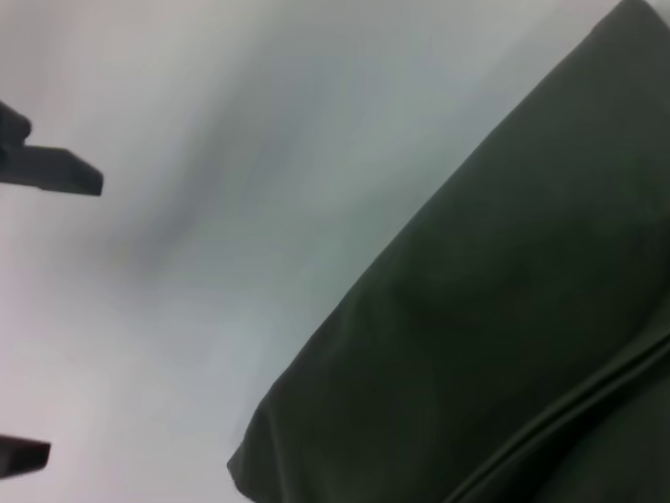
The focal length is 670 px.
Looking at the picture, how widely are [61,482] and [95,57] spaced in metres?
0.218

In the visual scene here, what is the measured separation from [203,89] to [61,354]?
15.6 centimetres

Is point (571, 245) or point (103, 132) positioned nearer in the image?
point (571, 245)

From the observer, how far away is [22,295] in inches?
14.26

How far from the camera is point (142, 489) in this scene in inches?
13.12

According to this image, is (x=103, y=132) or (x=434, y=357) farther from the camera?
(x=103, y=132)

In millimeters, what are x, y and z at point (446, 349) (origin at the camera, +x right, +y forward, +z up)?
(43, 257, -38)

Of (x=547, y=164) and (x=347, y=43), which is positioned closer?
(x=547, y=164)

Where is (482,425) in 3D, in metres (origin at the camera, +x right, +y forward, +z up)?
(0.056, 0.252, -0.066)

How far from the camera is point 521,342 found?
0.810 ft

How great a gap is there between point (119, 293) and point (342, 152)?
0.136 meters

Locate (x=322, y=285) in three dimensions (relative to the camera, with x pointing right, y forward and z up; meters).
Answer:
(-0.006, 0.295, -0.015)

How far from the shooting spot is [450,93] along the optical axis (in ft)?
0.919

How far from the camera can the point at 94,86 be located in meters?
0.345

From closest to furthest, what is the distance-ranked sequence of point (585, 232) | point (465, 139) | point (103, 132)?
point (585, 232) < point (465, 139) < point (103, 132)

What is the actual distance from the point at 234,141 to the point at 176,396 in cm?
12.6

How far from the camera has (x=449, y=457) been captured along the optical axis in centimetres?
25.6

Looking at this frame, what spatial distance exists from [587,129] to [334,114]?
0.110 metres

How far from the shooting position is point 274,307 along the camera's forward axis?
306 millimetres

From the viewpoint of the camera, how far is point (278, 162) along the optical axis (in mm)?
306

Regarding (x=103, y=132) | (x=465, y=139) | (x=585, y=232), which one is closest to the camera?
(x=585, y=232)

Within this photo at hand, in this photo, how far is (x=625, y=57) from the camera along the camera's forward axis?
234 mm

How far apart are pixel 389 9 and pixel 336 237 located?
0.332ft
